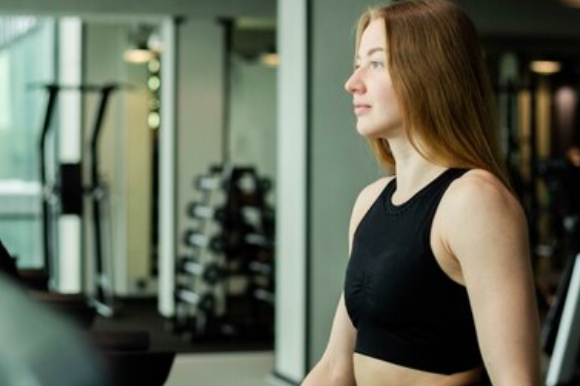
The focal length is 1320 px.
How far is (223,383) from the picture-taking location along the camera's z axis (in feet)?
24.8

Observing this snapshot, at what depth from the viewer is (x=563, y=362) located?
6895mm

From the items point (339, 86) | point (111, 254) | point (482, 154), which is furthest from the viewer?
point (111, 254)

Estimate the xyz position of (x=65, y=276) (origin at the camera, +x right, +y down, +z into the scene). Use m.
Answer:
(-2.24, 0.83, 13.14)

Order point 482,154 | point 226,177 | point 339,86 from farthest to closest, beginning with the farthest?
1. point 226,177
2. point 339,86
3. point 482,154

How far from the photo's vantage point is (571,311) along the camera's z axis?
22.7 feet

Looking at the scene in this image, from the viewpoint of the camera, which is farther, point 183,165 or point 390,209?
point 183,165

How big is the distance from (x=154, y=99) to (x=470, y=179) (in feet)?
37.5

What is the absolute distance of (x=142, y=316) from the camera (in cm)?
1137

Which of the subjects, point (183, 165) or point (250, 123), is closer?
point (183, 165)

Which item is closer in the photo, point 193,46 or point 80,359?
point 80,359

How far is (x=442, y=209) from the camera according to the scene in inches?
67.8

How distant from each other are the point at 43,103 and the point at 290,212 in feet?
20.6

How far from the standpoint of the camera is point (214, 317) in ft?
33.8

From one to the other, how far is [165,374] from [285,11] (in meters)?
4.46

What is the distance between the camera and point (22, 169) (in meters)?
13.1

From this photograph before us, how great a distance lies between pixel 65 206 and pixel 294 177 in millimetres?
3669

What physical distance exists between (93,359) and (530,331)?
1.12 meters

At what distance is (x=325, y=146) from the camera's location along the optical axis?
286 inches

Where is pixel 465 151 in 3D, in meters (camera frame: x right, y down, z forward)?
(0.24, -0.06, 1.77)

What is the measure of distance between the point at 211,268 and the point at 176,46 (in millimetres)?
2037

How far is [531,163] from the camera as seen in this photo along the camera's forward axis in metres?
12.7

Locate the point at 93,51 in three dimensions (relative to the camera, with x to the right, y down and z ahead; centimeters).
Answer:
(-194, -139, 1292)
